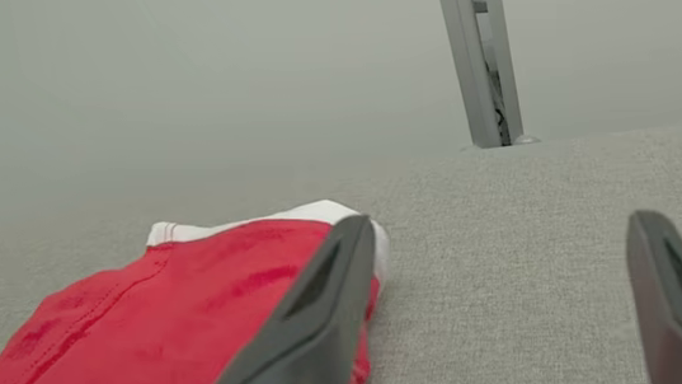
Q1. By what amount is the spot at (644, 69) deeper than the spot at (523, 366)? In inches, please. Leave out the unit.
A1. 16

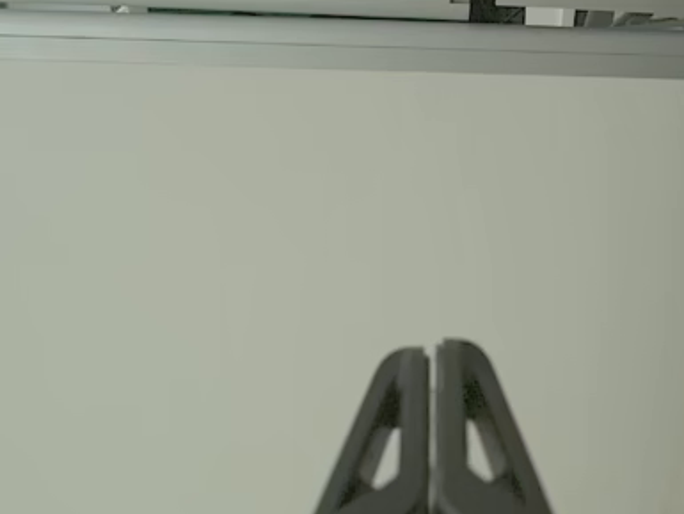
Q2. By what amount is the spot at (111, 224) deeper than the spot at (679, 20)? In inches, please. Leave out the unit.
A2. 5

